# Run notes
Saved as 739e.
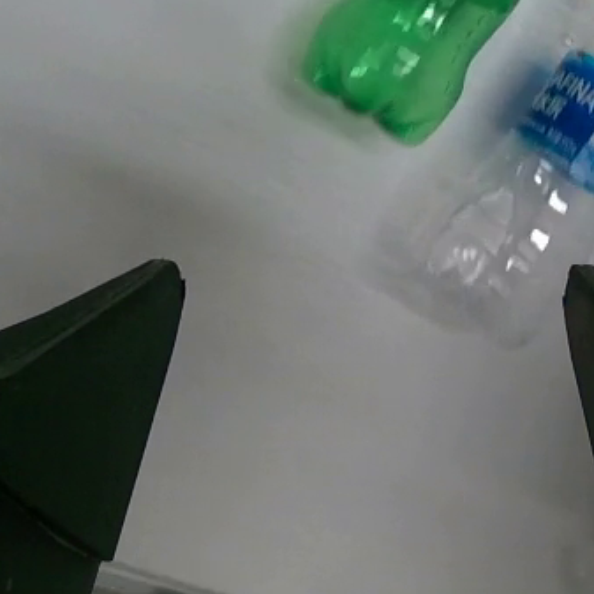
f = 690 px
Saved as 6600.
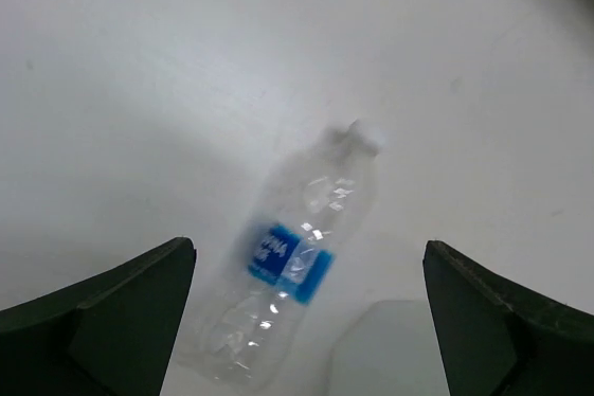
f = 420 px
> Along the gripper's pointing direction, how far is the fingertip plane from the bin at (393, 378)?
44 mm
